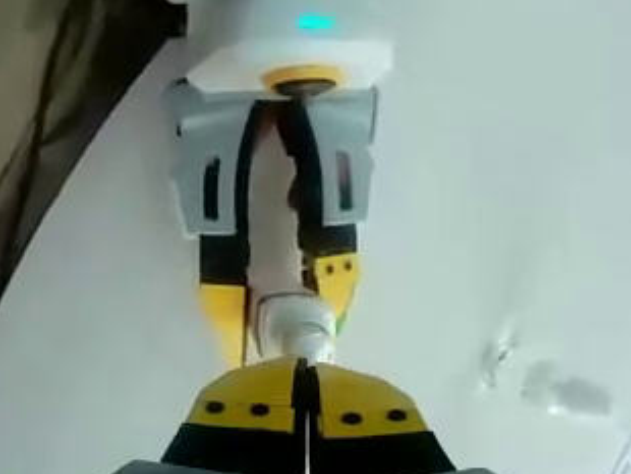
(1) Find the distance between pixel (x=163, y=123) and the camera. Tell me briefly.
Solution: Maybe 22.5 cm.
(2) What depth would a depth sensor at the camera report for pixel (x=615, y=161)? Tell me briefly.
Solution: Roughly 32.0 cm from the viewpoint.
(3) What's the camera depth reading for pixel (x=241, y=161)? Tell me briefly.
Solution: Looks like 18.1 cm.
